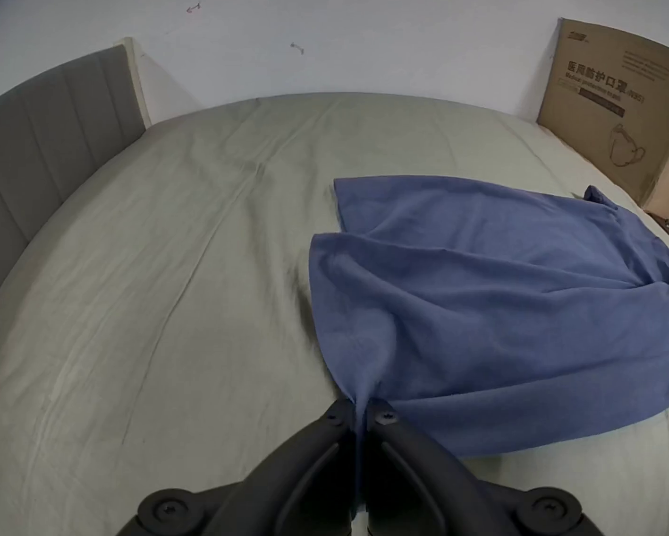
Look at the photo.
Looking at this photo, what's the depth of the spot at (127,292) in centimetres?
Approximately 21.0 cm.
Looking at this photo, what's the depth of the spot at (263,203) in centimetres?
Approximately 28.9 cm.
Looking at this photo, what's the depth of the spot at (299,56) in centimetres?
Approximately 69.9 cm.
Looking at this photo, what's the depth of the spot at (286,64) in centimetres?
Approximately 71.3 cm.
Looking at this photo, what's the depth of the spot at (241,149) in centimetres?
Approximately 41.6 cm.
Looking at this photo, what's the depth of the spot at (557,193) in centimetres?
Approximately 32.8 cm.
Distance of the spot at (153,167) from the lens in centimetres?
42.3 cm, roughly.
